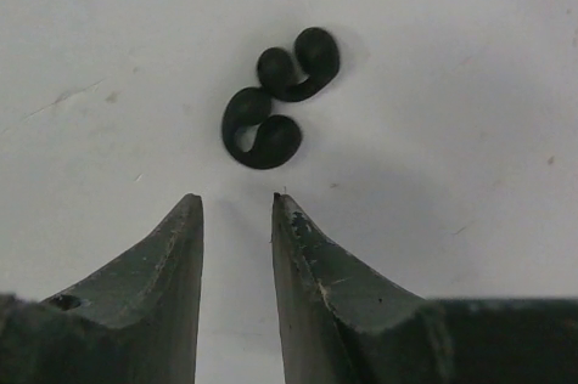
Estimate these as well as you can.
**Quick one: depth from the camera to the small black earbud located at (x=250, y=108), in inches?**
About 6.3 in from the camera.

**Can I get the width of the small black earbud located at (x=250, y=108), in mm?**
That'd be about 19 mm.

